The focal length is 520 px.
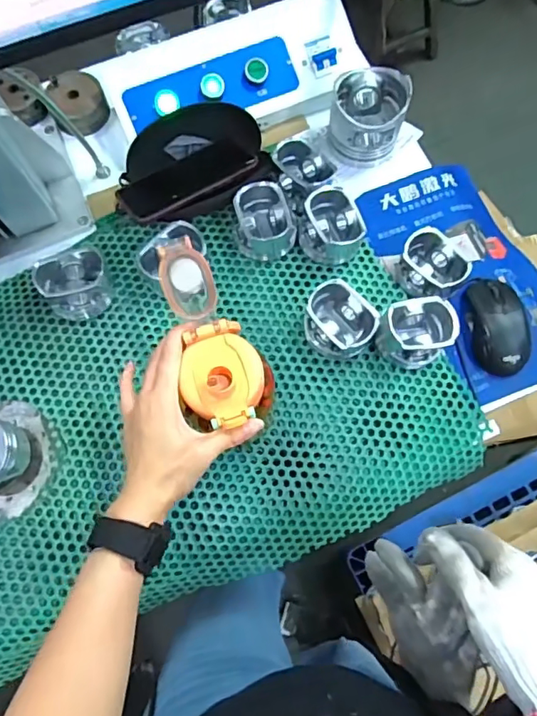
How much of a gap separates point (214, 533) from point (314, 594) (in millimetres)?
751

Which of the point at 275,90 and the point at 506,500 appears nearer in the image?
the point at 275,90

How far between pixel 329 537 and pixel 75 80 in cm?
64.0

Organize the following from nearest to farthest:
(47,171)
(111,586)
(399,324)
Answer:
(111,586)
(399,324)
(47,171)

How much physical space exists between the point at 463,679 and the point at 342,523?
18.3cm

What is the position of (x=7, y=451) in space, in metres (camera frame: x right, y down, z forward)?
(-0.241, 0.086, 0.479)

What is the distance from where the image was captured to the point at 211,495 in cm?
52.7

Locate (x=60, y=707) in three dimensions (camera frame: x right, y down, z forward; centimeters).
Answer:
(-12.4, 20.8, 30.9)

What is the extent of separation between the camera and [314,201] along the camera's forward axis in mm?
585

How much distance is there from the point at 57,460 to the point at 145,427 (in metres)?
0.195

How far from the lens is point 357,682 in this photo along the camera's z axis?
0.400 metres

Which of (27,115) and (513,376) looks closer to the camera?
(513,376)

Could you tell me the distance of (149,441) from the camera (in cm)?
39.8

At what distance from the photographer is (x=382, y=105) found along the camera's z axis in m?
0.646

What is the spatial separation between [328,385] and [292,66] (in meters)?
0.410

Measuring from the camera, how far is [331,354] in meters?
0.564

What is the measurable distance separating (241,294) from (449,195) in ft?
0.969

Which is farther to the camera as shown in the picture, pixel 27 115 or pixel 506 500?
pixel 506 500

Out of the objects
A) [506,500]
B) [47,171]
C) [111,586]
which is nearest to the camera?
[111,586]

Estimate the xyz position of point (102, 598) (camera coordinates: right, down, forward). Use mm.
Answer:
(-111, 161, 348)

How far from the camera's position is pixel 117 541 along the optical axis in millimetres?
370

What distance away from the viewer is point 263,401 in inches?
17.92

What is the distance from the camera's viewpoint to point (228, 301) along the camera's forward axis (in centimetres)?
58.7
